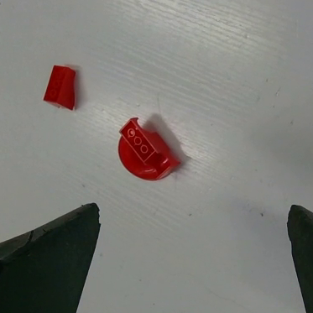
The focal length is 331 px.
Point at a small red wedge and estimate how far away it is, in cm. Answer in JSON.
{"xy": [60, 86], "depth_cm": 26.7}
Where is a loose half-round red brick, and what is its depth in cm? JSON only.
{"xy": [146, 150], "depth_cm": 24.9}
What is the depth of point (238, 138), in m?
0.240
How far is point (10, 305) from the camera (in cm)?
8.3
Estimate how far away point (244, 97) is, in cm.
23.3
